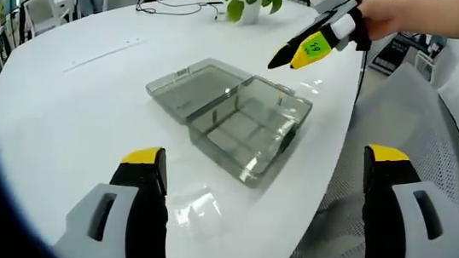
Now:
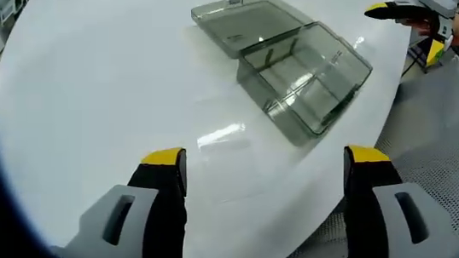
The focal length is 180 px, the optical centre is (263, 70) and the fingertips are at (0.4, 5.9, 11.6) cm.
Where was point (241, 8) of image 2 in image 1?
[188, 77]
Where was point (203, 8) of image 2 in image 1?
[155, 82]
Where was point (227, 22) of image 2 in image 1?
[177, 93]
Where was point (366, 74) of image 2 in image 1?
[306, 111]
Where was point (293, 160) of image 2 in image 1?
[251, 200]
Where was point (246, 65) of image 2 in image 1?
[195, 131]
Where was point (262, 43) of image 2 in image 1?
[204, 107]
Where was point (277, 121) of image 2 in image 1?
[230, 170]
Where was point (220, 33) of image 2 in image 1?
[171, 104]
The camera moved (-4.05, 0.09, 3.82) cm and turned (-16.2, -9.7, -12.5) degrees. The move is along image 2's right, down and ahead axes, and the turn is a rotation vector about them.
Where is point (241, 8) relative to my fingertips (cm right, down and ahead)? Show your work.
In image 1: (188, 77)
Lens distortion: too large to triangulate
Depth by eye ~ 28.4 cm
Right of the camera ~ -3.7 cm
Down from the camera ~ -10.2 cm
From the fingertips = (right, down, depth) - fingertips = (-3.7, -10.2, 28.4) - (0.4, 5.9, 11.6) = (-4.1, -16.1, 16.8) cm
Between the fingers? no
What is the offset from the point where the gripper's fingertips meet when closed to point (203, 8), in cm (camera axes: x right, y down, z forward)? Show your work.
In image 1: (155, 82)
Lens distortion: too large to triangulate
Depth by eye ~ 25.0 cm
Right of the camera ~ -9.1 cm
Down from the camera ~ -9.5 cm
From the fingertips = (right, down, depth) - fingertips = (-9.1, -9.5, 25.0) - (0.4, 5.9, 11.6) = (-9.5, -15.4, 13.4) cm
Between the fingers? no
